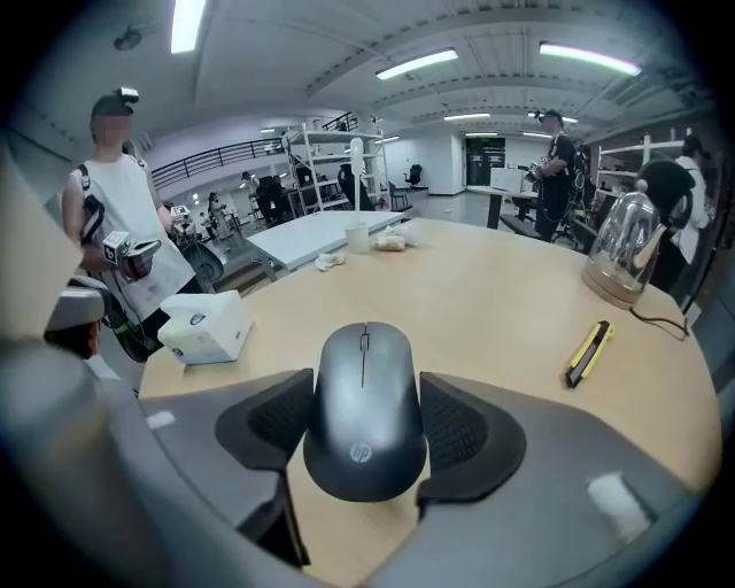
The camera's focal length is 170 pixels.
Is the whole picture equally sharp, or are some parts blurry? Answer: No, the near left edge is quite blurry, while the middle of the view is much clearer.
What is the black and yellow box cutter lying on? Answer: It is lying on the light wooden table.
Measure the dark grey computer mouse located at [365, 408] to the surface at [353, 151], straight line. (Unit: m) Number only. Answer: 0.312
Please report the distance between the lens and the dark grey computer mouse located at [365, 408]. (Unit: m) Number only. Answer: 0.076
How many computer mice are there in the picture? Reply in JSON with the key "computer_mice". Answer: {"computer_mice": 1}
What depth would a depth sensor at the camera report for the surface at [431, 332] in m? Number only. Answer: 0.219
